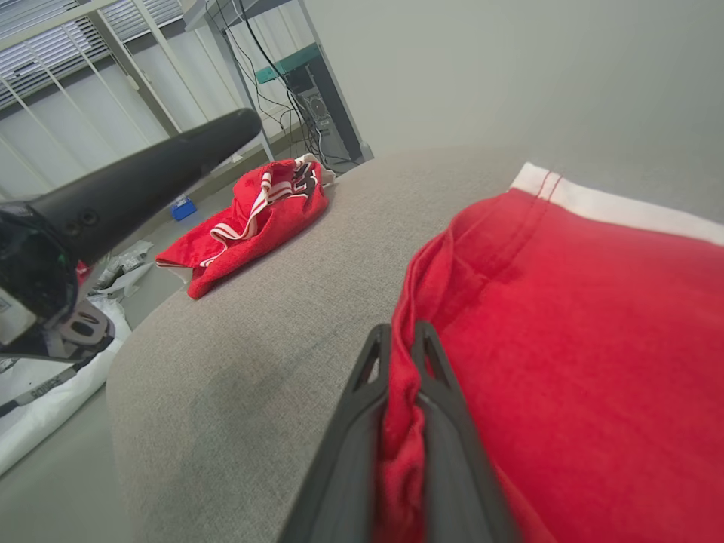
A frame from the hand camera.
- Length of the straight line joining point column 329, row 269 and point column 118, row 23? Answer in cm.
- 303.1 cm
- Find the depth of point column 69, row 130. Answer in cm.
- 259.5 cm
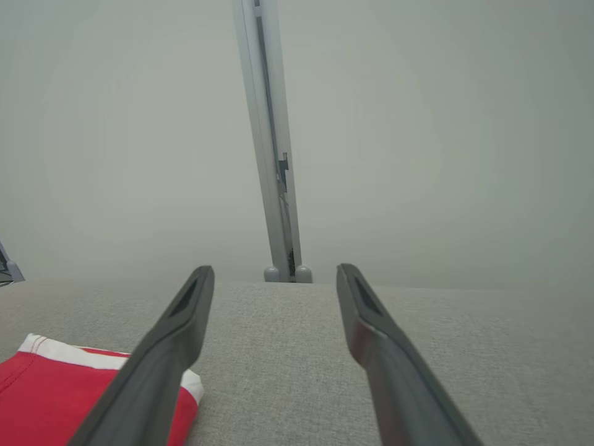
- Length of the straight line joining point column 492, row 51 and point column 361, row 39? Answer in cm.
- 19.7 cm
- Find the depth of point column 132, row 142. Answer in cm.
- 68.4 cm
